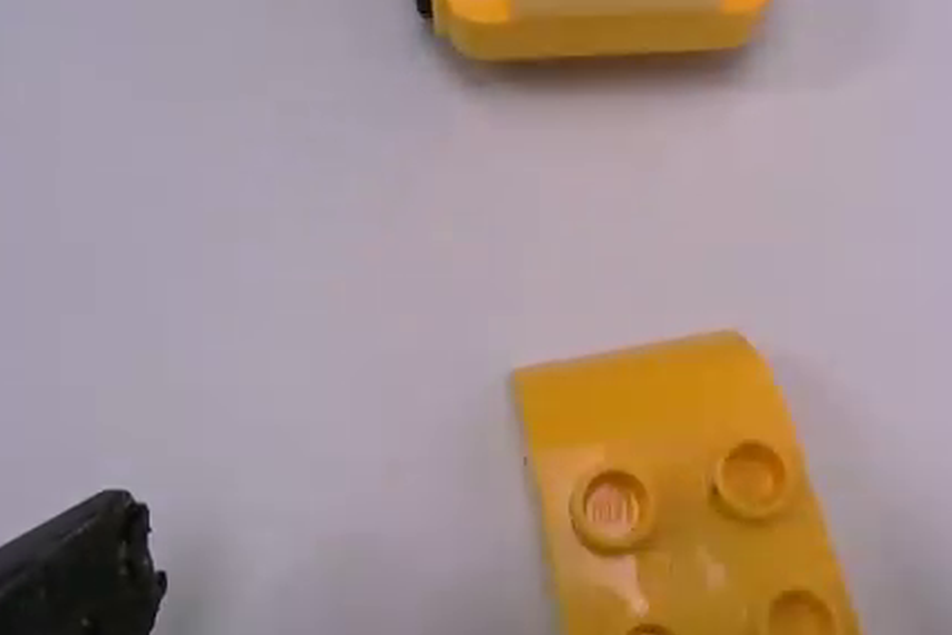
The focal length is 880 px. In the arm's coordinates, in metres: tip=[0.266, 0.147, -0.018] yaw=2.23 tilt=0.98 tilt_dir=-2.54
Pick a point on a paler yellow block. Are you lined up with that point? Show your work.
Paler yellow block: pixel (705, 607)
Where the gripper would land if lowered vertically: (567, 539)
Gap right in the picture: about 0.015 m
Gap up in the picture: about -0.007 m
Picture right, in the arm's axes = (cos(yaw), sin(yaw)) = (cos(2.23), sin(2.23)) = (-0.612, 0.790)
Picture up, in the arm's axes = (-sin(yaw), cos(yaw)) = (-0.790, -0.612)
Move = gap right * picture right + gap up * picture up = 0.015 * (-0.612, 0.790) + (-0.007) * (-0.790, -0.612) = (-0.004, 0.016) m
New position = tip + move = (0.266, 0.147) + (-0.004, 0.016) = (0.262, 0.163) m
Length of the move = sqrt((-0.004)^2 + 0.016^2) = 0.016 m
Lined up (within 0.02 m)? 0.016 < 0.02, so yes
